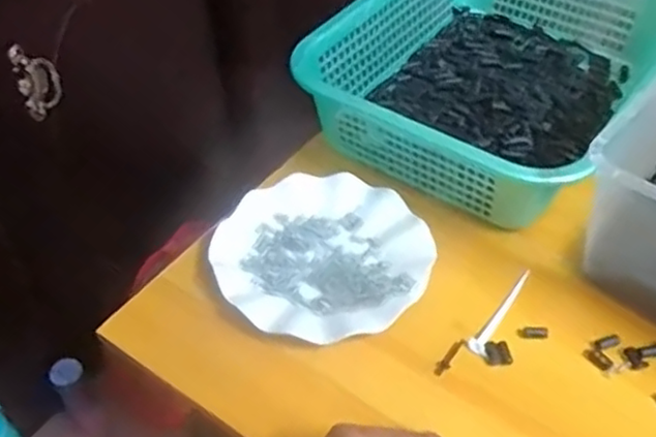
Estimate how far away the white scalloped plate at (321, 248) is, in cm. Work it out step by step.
Opposite edges: (206, 256), (437, 256)
Physical span ≈ 20.4 cm
Apparent span = 437 − 206 = 231 px
Focal length ≈ 690 px
Distance from the camera = focal length × physical span / apparent span = 690 × 20.4 / 231 = 60.9 cm
